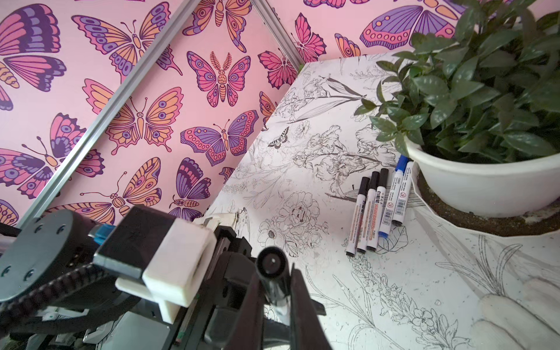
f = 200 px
Is a rightward move in the image the correct choice for getting from the black cap seen at (364, 184) to the white glove?

Yes.

Measuring the black cap seen at (364, 184)'s sideways offset from the gripper along the camera's right-to-left axis, is it positive or negative?

Negative.

If I pad the canvas so the white glove ends up centred, which side needs the extra padding, left or right?

Right.

Suppose someone insists the black cap seen at (364, 184) is not farther from the camera than the white glove. Are they wrong or right?

Wrong.

